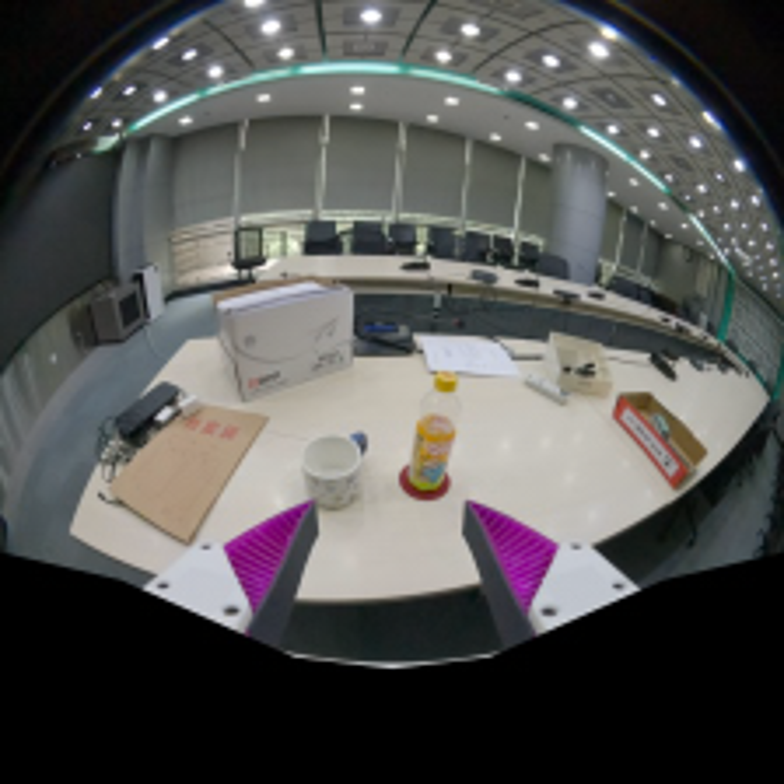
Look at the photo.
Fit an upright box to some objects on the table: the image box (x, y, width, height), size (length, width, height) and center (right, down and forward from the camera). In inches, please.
- white mug: [301, 434, 67, 77]; [3.9, 3.9, 3.2]; [-3.7, 5.2, 18.5] in

